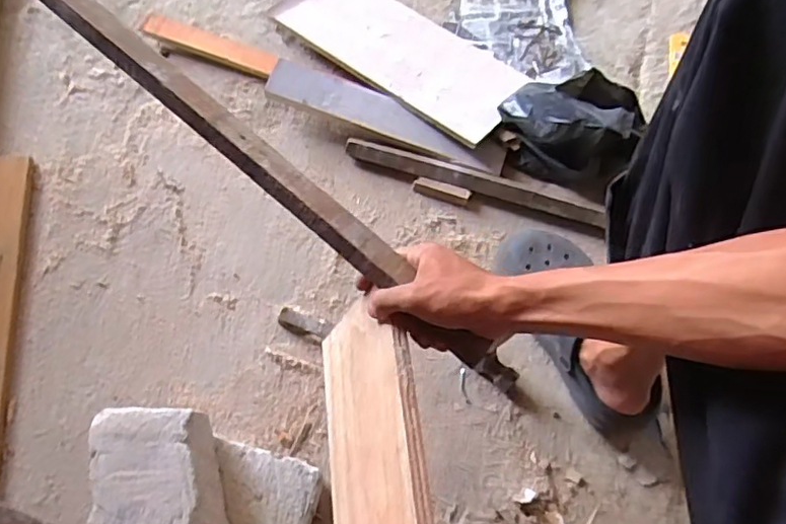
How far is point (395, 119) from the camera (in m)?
0.833
